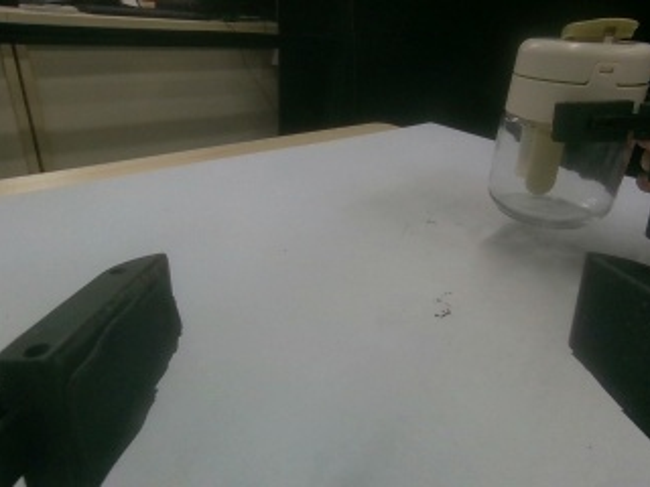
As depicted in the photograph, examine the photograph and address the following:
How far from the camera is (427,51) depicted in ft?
3.331

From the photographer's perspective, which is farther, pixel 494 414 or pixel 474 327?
pixel 474 327

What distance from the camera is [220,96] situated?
1.675 meters

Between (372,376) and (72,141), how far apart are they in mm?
1472

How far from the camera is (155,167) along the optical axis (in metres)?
0.489

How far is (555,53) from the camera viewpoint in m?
0.259

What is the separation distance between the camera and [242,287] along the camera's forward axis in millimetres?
269

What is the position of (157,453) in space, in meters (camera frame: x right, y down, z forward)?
(-0.064, 0.080, 0.168)

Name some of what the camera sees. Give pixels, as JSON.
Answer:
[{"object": "glass jar", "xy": [543, 161]}]

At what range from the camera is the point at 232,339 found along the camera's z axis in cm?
22.7

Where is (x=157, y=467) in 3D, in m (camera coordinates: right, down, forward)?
(-0.062, 0.083, 0.163)

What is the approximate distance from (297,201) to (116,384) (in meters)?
0.320

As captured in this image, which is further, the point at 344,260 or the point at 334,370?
the point at 344,260

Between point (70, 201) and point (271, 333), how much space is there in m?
0.219

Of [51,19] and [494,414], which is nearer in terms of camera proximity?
[494,414]

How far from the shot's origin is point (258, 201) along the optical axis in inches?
14.93

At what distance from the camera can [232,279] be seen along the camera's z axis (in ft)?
0.902

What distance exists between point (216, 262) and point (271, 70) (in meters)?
1.669
